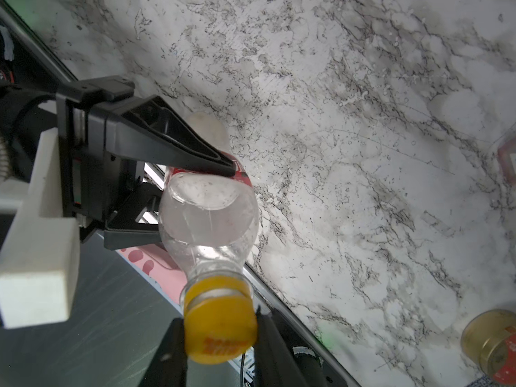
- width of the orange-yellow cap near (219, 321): 1.0 in.
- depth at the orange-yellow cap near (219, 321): 3.1 in.
